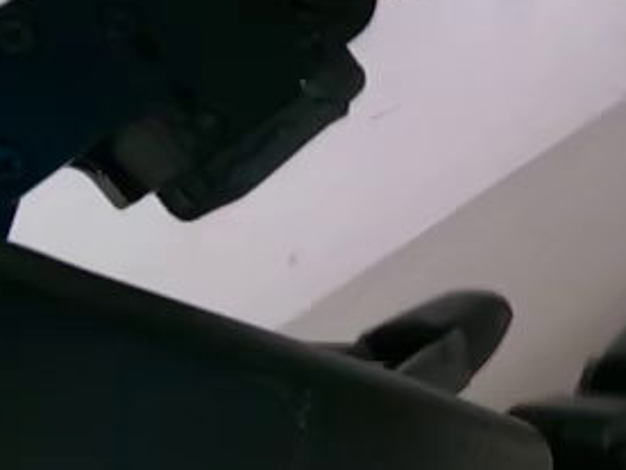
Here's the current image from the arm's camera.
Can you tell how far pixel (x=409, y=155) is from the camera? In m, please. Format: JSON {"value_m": 0.63}
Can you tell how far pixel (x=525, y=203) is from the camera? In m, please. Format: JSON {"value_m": 0.81}
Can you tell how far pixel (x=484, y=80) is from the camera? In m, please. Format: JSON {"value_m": 0.61}
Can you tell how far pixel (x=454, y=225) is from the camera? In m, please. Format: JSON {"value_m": 0.79}
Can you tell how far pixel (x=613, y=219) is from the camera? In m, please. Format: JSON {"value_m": 0.86}
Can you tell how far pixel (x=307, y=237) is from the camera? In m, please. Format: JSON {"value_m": 0.64}
